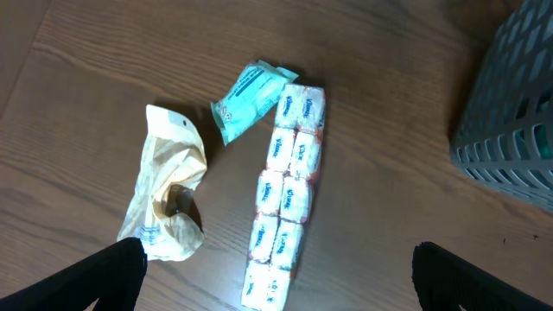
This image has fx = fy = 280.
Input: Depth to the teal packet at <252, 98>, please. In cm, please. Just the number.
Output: 37.1
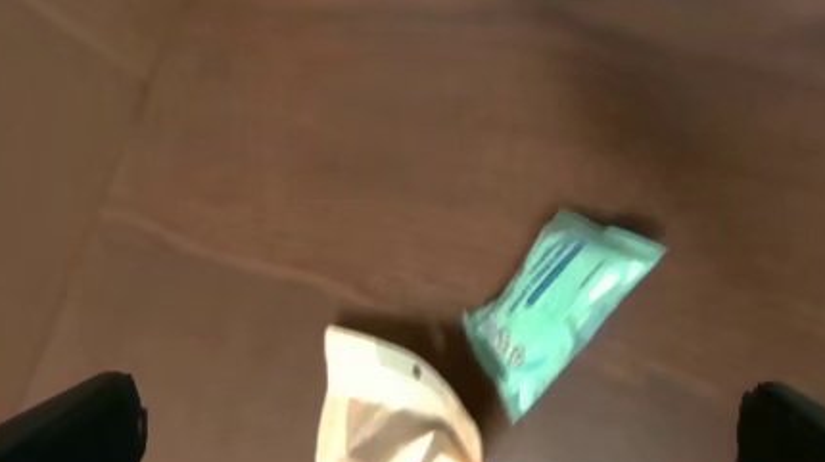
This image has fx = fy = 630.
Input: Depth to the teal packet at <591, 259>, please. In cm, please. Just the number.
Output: 37.1
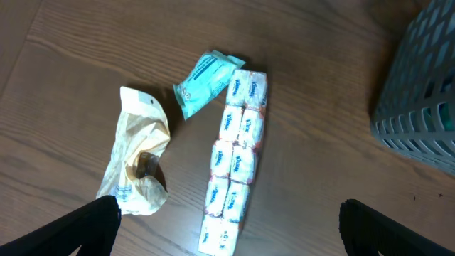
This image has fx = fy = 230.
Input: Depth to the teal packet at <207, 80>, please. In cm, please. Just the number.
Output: 37.1
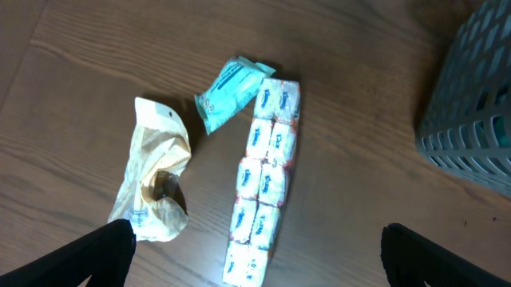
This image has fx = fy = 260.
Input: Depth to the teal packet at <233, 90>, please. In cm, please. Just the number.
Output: 37.1
